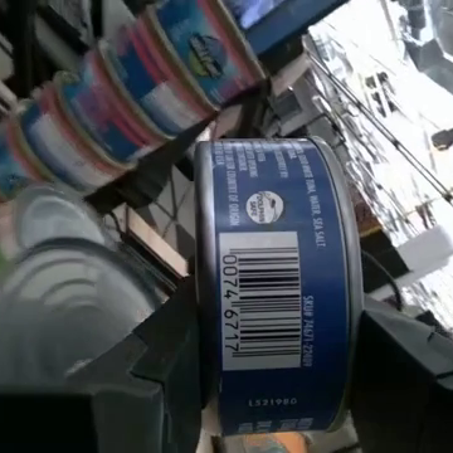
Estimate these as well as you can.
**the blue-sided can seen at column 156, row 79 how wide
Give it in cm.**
4 cm

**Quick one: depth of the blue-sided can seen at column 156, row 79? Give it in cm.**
26 cm

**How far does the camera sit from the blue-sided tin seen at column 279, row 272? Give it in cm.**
8 cm

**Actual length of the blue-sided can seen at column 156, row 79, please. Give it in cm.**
8 cm

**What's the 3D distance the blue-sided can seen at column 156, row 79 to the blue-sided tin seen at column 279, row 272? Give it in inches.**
8 in

